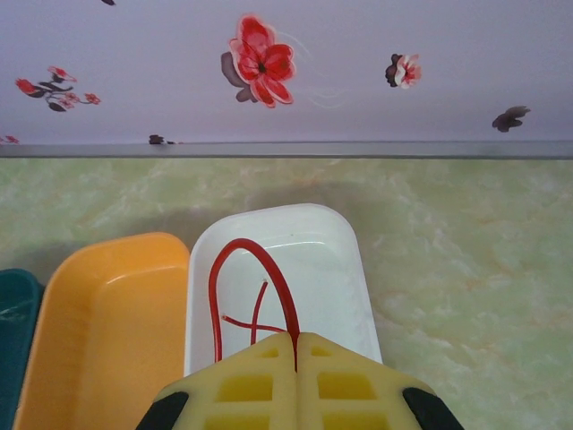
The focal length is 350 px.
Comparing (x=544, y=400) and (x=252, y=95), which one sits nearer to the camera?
(x=544, y=400)

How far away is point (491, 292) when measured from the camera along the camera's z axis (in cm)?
34.1

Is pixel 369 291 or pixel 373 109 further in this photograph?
pixel 373 109

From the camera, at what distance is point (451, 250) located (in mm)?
368

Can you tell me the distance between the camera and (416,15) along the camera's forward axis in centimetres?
31.8

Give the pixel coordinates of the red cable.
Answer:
[212,305]

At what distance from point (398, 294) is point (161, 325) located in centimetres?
25.9

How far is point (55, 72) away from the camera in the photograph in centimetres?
44.6

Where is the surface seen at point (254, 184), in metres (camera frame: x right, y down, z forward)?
(-0.045, -0.041, 0.457)

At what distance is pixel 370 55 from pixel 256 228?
0.217 m

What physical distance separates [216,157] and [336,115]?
178 mm

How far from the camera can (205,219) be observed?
445 millimetres

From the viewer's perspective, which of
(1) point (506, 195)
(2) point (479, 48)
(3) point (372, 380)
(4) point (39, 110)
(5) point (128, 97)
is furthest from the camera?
(4) point (39, 110)

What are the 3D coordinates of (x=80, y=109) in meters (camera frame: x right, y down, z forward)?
(-0.305, -0.155, 0.505)

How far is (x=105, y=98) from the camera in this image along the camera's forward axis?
47.8cm

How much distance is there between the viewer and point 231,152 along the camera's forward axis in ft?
1.636

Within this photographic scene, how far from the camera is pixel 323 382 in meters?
0.071

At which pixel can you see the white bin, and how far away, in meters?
(358, 270), 0.311 meters

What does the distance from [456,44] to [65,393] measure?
523 mm
